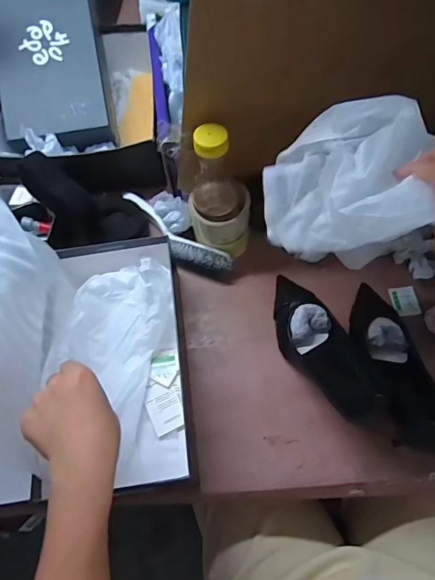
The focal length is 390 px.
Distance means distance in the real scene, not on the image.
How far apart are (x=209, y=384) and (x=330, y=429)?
162 millimetres

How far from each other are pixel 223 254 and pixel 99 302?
18.3 centimetres

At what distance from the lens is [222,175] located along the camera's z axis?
505 mm

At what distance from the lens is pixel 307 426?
0.473 meters

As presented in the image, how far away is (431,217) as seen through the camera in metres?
0.302

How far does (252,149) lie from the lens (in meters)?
0.504

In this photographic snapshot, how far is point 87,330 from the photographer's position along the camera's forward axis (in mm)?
535

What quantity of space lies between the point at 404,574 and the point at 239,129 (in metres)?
0.550

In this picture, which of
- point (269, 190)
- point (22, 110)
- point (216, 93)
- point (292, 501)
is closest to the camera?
point (269, 190)

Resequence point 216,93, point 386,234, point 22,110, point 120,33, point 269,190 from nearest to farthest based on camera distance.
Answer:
point 386,234 → point 269,190 → point 216,93 → point 22,110 → point 120,33

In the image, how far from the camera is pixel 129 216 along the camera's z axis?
60.7 cm

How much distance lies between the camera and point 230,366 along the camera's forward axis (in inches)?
20.56

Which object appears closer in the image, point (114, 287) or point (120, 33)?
point (114, 287)

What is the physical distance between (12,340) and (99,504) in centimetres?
17.5

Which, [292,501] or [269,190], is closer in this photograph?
[269,190]

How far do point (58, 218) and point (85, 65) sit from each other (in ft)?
0.835

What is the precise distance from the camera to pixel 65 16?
2.097ft

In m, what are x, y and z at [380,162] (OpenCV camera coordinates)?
(0.138, -0.107, 0.333)

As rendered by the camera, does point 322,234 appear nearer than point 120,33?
Yes

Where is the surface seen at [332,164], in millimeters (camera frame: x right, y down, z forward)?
(96, -104, 331)

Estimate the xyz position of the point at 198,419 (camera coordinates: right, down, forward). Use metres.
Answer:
(-0.024, 0.164, 0.487)

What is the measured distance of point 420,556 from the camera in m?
0.427

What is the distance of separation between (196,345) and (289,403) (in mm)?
146
